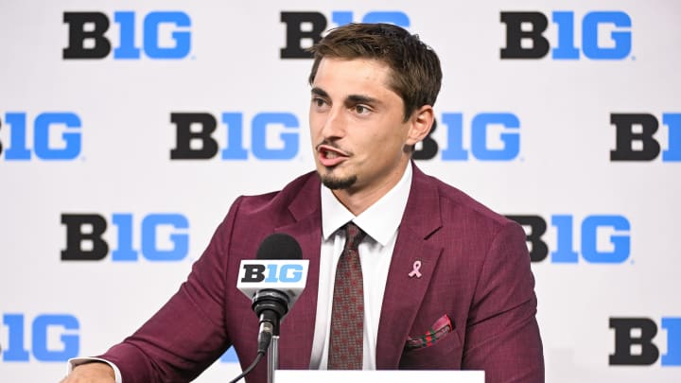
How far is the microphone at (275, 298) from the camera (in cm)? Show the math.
Opposite edges: (308, 262), (259, 351)
Actual size across the line of sight ≈ 12.8 cm
Size in the image = √((308 − 259)² + (351 − 262)²) = 102 px
Focal length ≈ 3160 px
Depth = focal length × actual size ÷ size in the image = 3160 × 12.8 ÷ 102 = 396.5 cm
